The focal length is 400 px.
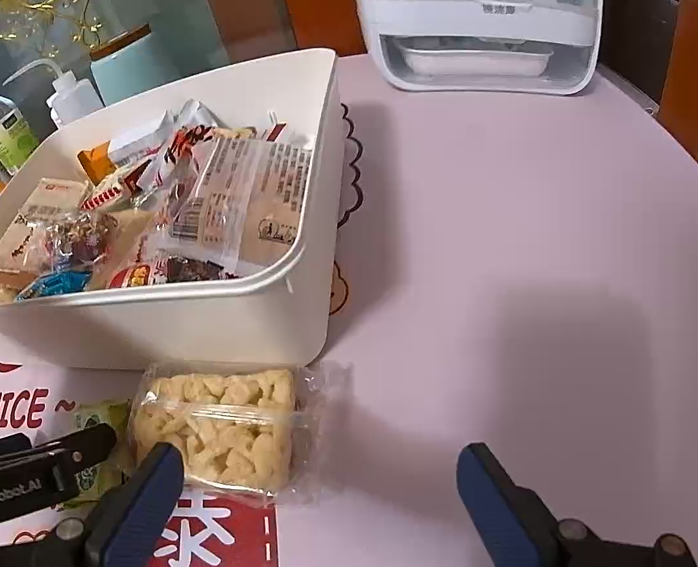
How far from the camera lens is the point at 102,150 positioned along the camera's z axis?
1.090 ft

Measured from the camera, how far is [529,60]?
0.339m

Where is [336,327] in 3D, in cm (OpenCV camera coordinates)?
(-0.7, 2.4, 22.1)

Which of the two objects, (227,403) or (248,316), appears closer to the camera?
(248,316)

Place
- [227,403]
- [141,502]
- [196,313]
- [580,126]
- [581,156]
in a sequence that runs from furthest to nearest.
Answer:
[580,126]
[581,156]
[227,403]
[196,313]
[141,502]

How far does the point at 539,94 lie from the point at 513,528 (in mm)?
446

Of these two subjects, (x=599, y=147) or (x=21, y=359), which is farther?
(x=599, y=147)

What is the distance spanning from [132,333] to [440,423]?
0.512 feet

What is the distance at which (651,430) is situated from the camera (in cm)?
15.6

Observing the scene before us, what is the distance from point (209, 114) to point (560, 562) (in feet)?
1.207

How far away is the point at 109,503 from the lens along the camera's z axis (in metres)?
0.069

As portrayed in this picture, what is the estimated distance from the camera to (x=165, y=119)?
1.031 feet

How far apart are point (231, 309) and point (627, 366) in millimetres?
209

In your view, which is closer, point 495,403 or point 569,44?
point 495,403

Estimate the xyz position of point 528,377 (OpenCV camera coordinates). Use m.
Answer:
(0.094, 0.046, 0.187)

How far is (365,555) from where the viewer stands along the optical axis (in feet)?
0.474

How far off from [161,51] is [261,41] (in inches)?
6.18

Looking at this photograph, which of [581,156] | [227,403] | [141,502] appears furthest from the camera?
[581,156]

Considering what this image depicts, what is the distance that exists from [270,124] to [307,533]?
0.317 m

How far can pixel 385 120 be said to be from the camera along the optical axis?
14.08 inches

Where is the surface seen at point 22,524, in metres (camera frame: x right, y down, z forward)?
(-0.216, 0.151, 0.157)

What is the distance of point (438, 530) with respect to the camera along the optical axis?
0.148m

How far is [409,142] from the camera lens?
328mm
